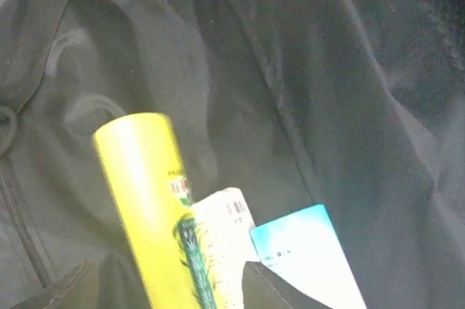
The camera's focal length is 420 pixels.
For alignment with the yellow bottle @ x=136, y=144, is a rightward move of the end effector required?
No.
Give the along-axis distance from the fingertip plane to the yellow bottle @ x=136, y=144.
3.5 in along the approach axis.
